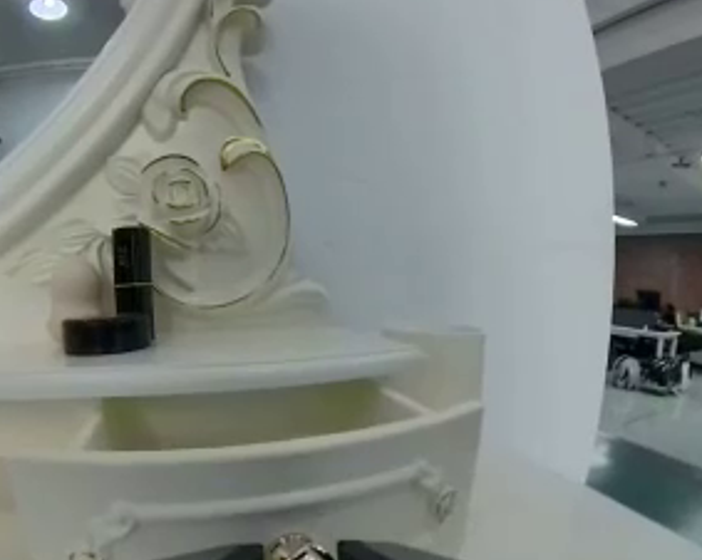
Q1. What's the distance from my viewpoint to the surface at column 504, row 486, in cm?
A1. 22.1 cm

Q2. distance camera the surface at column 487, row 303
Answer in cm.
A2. 45.6 cm

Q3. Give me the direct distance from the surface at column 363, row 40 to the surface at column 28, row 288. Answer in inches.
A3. 15.4 in

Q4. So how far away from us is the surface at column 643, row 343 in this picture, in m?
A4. 4.249 m

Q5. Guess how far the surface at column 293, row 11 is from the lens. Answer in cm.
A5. 34.8 cm

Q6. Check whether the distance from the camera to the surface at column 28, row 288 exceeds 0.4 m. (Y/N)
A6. N

